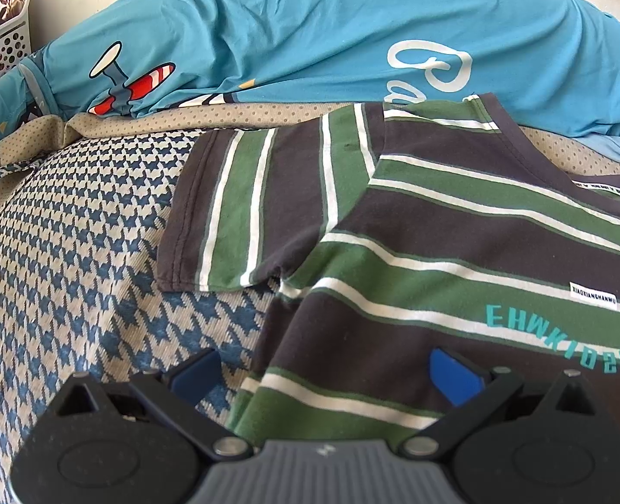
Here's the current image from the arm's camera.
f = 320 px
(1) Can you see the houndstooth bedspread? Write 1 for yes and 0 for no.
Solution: 1
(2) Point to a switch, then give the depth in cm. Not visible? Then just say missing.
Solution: missing
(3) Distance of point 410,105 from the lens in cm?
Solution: 24.0 cm
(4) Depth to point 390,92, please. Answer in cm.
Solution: 25.8 cm
